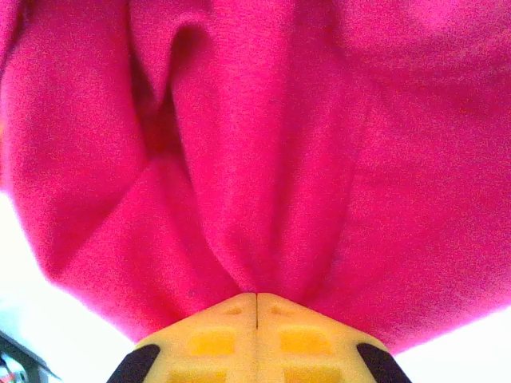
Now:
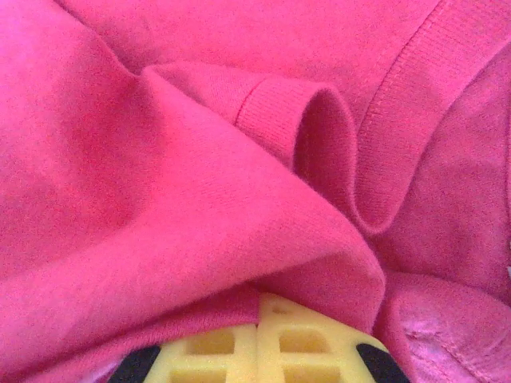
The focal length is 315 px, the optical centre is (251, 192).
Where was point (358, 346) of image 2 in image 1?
on the gripper
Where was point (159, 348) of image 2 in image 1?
on the gripper
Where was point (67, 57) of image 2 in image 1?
out of view
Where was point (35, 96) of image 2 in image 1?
out of view
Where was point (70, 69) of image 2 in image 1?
out of view
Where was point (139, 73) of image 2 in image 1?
out of view
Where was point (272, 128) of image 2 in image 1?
out of view
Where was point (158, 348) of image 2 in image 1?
on the gripper
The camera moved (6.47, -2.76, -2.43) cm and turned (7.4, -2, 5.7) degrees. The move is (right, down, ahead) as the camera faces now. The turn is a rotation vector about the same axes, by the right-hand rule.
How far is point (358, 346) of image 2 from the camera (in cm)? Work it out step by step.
Same point in image 1: it moves with the camera, so can't triangulate
Estimated depth ≈ 6.2 cm
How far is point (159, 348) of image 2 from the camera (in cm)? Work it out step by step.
Same point in image 1: it moves with the camera, so can't triangulate
Estimated depth ≈ 6.3 cm
